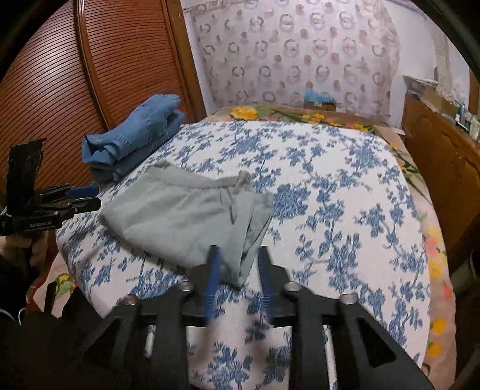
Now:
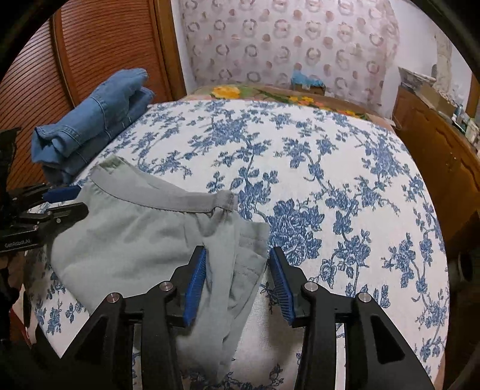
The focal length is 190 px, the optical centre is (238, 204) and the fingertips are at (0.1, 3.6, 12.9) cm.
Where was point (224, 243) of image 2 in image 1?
[245, 200]
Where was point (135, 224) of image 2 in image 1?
[185, 198]
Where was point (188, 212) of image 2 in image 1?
[223, 186]
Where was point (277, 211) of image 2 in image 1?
[279, 190]
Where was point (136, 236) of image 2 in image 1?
[186, 204]
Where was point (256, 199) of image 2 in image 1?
[266, 184]
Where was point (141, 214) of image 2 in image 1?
[190, 192]
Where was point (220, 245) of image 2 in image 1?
[242, 201]
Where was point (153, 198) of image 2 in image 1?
[199, 182]
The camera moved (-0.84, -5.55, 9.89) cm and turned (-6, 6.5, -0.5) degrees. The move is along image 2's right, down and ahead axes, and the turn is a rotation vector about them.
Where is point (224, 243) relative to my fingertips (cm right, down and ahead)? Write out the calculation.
Same point in image 1: (245, 200)
Lens distortion: small
Corrected for the turn = (245, 200) rotated by (6, -6.5, 0.5) degrees = (223, 180)
Disparity in y = 180 - 243 = -63 px
Pixels from centre = 180 - 204 = -24 px
Depth = (focal length * move down - pixels from centre * move ahead) / disparity = (190 * (-5.55) - (-24) * 9.89) / (-63) = (-1054.5 - (-237.36)) / (-63) = -817.14 / (-63) = 13.0 cm
Right of the camera = (x - centre x) * depth / focal length = (224 - 238) * 13.0 / 190 = -1.0 cm
Down from the camera = (y - centre y) * depth / focal length = (243 - 204) * 13.0 / 190 = 2.7 cm
Offset = (right, down, depth) - fingertips = (-1.0, 2.7, 13.0) - (0.1, 3.6, 12.9) = (-1.1, -0.9, 0.1) cm
Between the fingers? yes
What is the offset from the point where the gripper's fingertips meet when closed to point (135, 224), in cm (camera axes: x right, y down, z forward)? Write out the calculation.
Same point in image 1: (185, 198)
Lens distortion: too large to triangulate
Depth ~ 14.7 cm
Right of the camera ~ -9.0 cm
Down from the camera ~ 1.7 cm
Offset = (right, down, depth) - fingertips = (-9.0, 1.7, 14.7) - (0.1, 3.6, 12.9) = (-9.1, -1.9, 1.8) cm
Between the fingers? no
